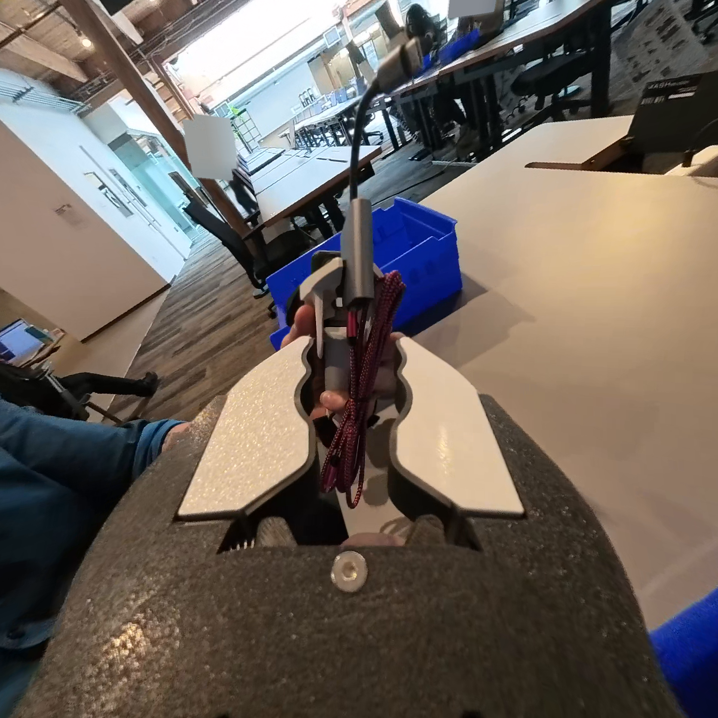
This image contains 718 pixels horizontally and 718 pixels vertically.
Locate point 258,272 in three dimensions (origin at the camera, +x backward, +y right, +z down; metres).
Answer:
(-2.143, -0.717, -0.616)

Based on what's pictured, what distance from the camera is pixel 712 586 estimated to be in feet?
0.554

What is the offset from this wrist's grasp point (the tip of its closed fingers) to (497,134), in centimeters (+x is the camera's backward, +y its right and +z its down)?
(-266.5, 129.1, -208.2)

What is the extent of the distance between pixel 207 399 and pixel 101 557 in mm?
2386

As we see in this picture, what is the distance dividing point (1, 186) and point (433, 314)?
6.572 m

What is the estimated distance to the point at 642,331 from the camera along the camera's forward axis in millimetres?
283

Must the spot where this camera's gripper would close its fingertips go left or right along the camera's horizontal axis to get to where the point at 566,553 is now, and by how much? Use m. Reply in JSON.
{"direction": "right", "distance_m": 0.041}

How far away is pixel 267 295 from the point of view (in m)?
3.071

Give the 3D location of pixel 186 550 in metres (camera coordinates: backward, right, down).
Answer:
(-0.056, -0.032, 0.036)

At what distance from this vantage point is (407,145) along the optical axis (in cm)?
457.0

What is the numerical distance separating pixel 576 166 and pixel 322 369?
2.007ft

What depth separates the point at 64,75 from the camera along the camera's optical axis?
4.807m

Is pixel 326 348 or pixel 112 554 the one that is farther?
pixel 326 348

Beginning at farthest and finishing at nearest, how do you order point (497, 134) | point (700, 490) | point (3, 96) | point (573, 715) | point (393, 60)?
point (3, 96)
point (497, 134)
point (700, 490)
point (393, 60)
point (573, 715)

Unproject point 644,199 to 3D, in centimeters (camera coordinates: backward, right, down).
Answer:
(-40.0, 37.9, -21.1)

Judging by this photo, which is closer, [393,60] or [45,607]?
[393,60]

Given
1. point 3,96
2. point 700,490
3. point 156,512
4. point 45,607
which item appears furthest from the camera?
point 3,96

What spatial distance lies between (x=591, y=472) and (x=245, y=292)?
3.597 m

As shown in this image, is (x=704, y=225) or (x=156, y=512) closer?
(x=156, y=512)

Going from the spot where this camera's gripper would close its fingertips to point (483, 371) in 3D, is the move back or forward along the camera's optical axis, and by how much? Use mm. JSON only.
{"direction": "forward", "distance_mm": 190}

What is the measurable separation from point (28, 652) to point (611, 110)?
366.6 cm

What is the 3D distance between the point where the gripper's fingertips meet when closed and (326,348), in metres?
0.124

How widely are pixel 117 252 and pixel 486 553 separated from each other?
6.519m

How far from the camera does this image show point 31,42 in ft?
13.449

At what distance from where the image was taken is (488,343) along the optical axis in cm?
35.5

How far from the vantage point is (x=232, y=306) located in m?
3.300

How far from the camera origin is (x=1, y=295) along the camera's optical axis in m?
4.584
